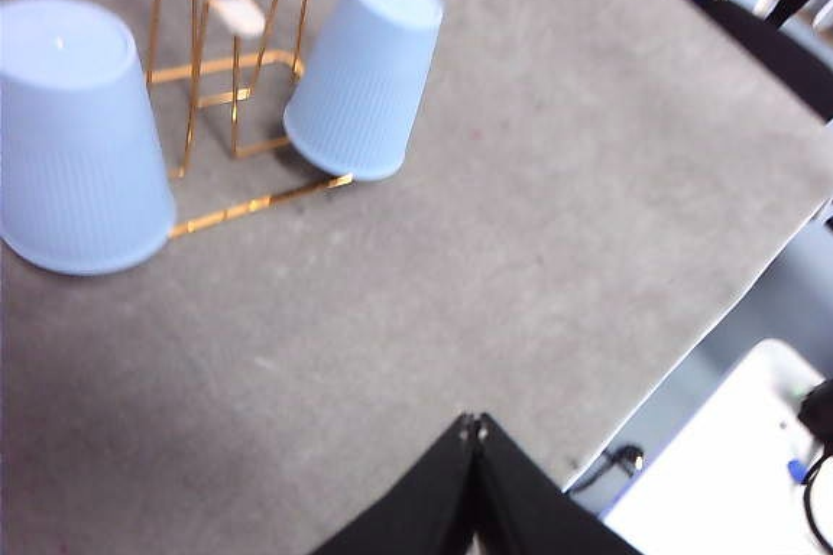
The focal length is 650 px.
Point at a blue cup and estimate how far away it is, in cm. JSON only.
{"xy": [349, 117], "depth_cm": 39.9}
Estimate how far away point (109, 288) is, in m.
0.374
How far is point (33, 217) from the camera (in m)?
0.305
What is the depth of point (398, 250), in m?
0.462
